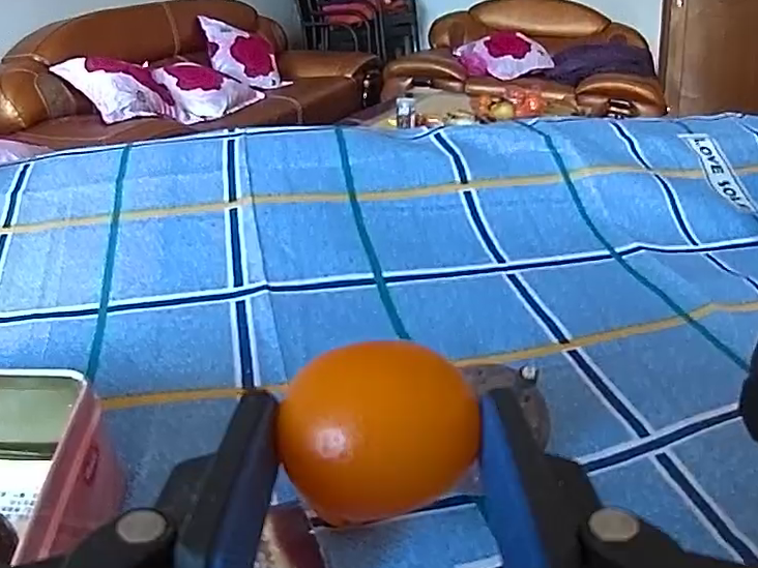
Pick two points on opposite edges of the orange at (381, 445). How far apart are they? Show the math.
Actual span ≈ 3.2 cm
Endpoints: (358, 344), (398, 513)
Span in the image = sqrt((398 - 358)^2 + (513 - 344)^2) = 174 px
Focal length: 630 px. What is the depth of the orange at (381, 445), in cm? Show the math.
Depth = focal length * actual span / span in the image = 630 * 3.2 / 174 = 11.6 cm
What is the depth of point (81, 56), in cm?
232.0
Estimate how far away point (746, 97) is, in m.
3.724
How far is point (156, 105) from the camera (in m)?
2.200
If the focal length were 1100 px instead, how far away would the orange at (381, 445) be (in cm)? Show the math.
Depth = focal length * actual span / span in the image = 1100 * 3.2 / 174 = 20.2 cm
